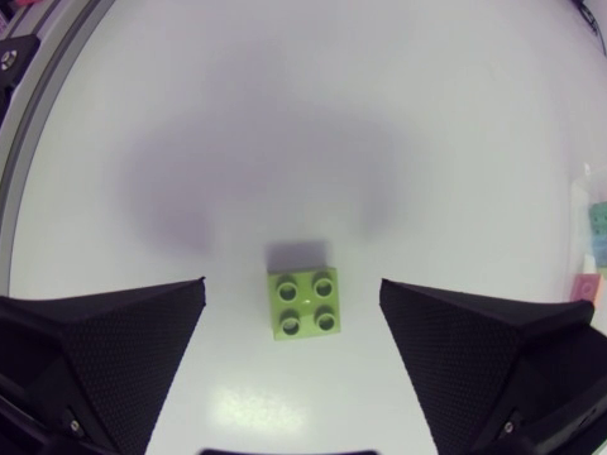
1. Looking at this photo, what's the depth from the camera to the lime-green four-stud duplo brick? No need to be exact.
0.13 m
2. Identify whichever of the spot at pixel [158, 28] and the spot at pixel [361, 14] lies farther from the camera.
The spot at pixel [361, 14]
